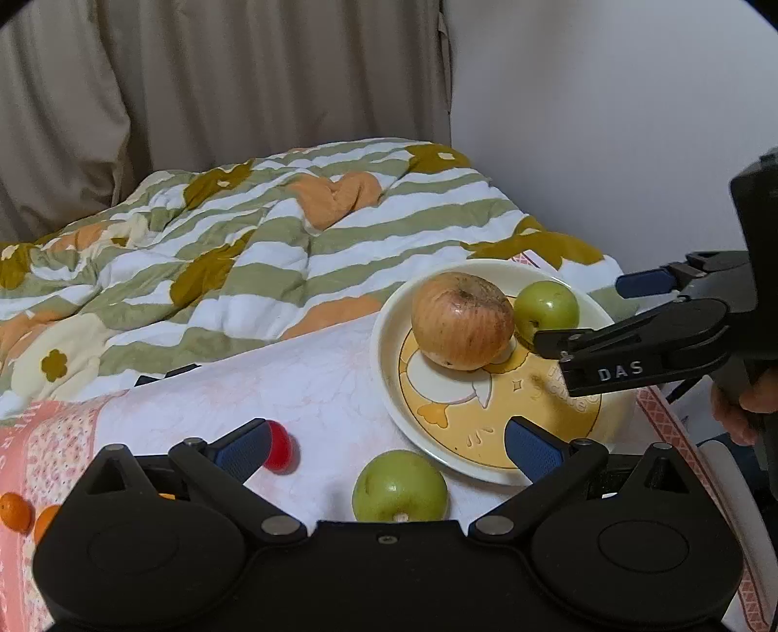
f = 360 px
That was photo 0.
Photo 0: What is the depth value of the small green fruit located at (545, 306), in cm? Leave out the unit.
25.3

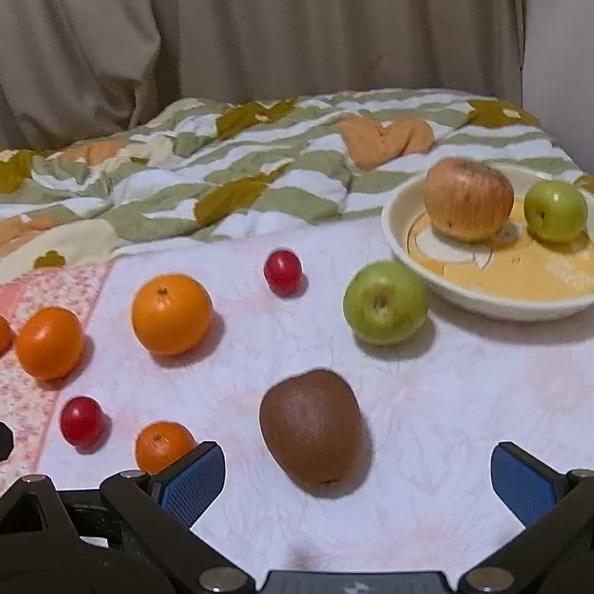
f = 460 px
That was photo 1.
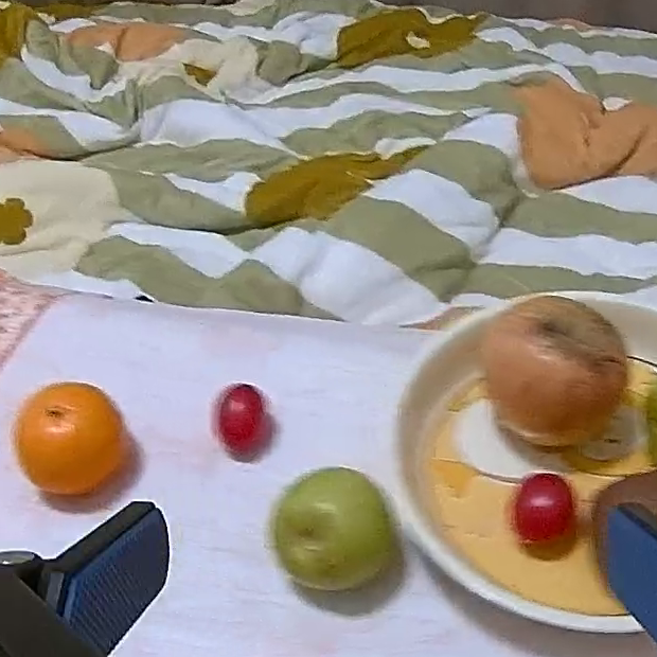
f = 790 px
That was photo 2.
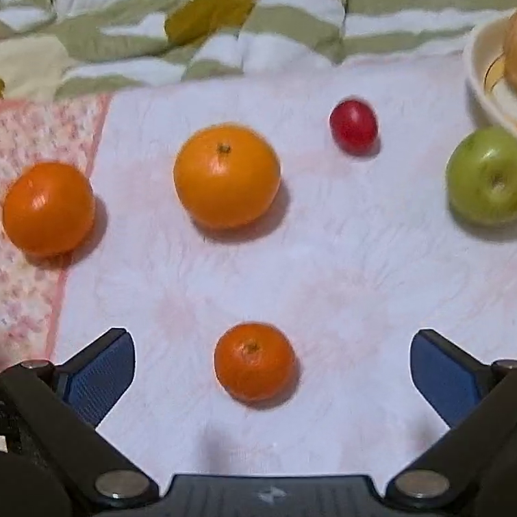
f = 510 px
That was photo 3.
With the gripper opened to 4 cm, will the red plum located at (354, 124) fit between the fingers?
Yes.

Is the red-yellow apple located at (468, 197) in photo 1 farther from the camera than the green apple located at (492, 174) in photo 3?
Yes.

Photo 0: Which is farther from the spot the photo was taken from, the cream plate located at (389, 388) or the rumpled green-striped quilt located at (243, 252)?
rumpled green-striped quilt

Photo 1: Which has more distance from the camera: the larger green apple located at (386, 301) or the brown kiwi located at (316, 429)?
larger green apple

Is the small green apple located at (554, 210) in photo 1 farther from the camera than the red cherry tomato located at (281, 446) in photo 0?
Yes.

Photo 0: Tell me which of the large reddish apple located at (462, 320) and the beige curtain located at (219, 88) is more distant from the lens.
beige curtain

